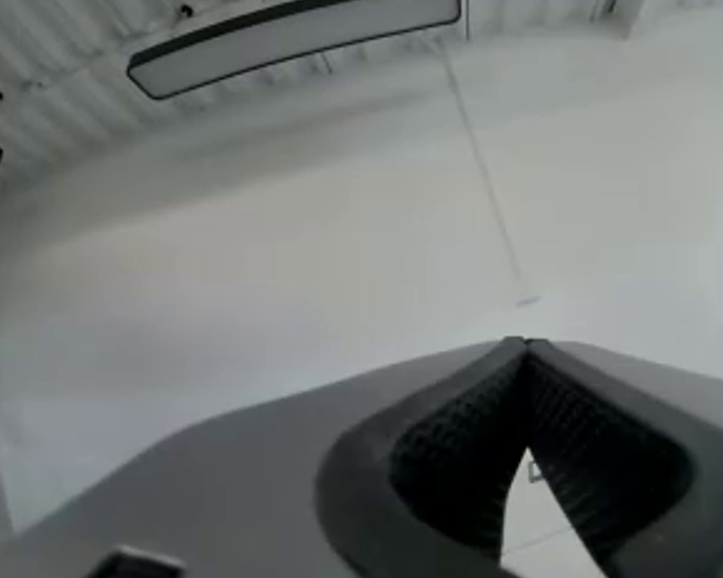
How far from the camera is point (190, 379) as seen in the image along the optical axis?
1.583 meters

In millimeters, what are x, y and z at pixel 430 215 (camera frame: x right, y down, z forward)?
(245, -267, 1390)

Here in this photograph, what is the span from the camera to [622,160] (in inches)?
46.39

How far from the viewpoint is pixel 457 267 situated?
1.333m

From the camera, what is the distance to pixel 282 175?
1.606m

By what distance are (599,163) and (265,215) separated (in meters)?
1.373

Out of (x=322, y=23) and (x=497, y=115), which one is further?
(x=497, y=115)

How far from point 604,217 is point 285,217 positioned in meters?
1.248

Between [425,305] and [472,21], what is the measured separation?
4.133 ft

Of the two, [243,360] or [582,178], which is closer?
[582,178]

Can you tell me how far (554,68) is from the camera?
1.317m

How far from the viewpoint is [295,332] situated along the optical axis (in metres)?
1.479

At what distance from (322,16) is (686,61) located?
1727 mm

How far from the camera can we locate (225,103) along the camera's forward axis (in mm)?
1791

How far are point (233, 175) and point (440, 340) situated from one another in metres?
1.113

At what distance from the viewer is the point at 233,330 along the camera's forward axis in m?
1.556

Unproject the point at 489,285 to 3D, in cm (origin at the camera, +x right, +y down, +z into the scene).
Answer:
(43.4, 0.1, 128.8)

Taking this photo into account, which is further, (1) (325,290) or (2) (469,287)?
(1) (325,290)

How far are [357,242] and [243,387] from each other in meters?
0.678

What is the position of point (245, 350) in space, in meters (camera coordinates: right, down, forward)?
(-0.427, 0.231, 1.529)

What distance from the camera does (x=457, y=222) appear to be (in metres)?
1.353
